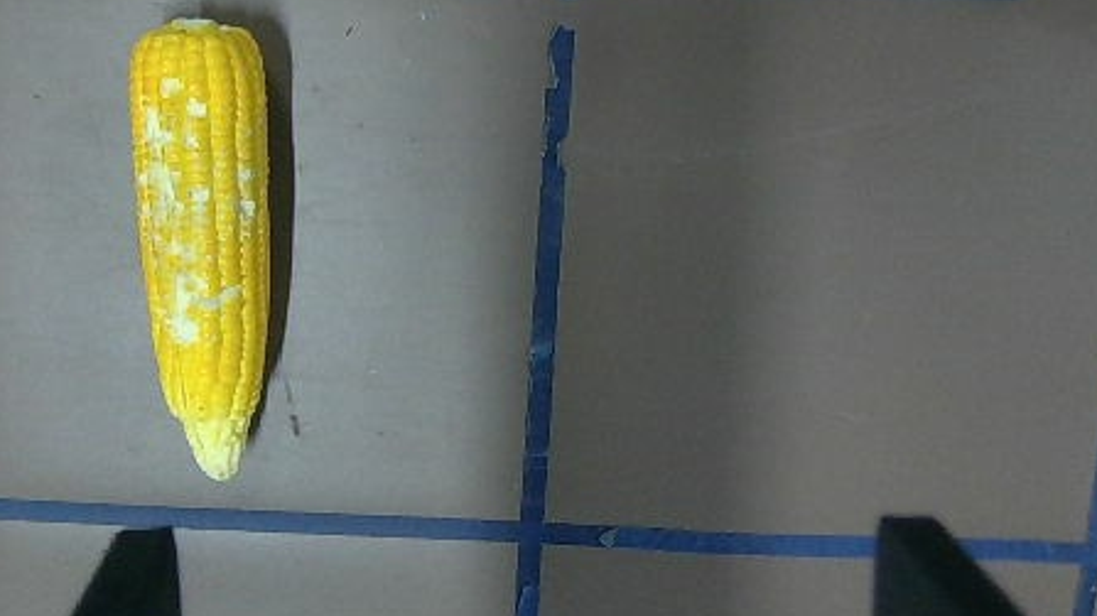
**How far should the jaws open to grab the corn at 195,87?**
I'd say 4.7 centimeters.

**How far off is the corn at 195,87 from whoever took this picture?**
The camera is 40.4 centimeters from the corn at 195,87.

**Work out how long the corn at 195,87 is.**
I'd say 18.1 centimeters.

